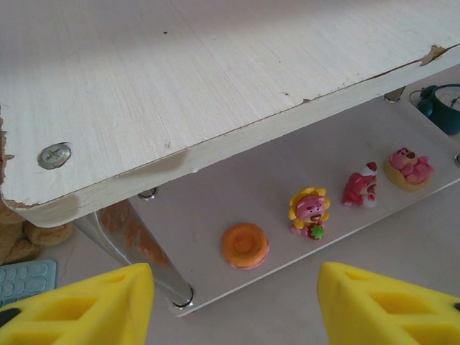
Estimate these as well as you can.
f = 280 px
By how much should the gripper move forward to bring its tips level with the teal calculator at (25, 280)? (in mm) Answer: The teal calculator at (25, 280) lies ahead of the gripper tips, along the gripper axis, by 221 mm.
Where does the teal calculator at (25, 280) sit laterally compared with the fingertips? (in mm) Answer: To be in line with the teal calculator at (25, 280), the fingertips should slide 296 mm left.
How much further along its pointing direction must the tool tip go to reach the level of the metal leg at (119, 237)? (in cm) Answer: Projected onto the approach axis, the distance from the fingertips to the metal leg at (119, 237) comes to 6.0 cm.
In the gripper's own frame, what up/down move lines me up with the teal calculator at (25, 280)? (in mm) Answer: In the gripper frame, the vertical correction needed to align with the teal calculator at (25, 280) is 241 mm down.
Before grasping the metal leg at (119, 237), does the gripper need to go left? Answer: yes
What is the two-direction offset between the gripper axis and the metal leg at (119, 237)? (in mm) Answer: In the end effector's frame, pointing the fingers straight at the metal leg at (119, 237) calls for a shift of 66 mm left and 32 mm down.
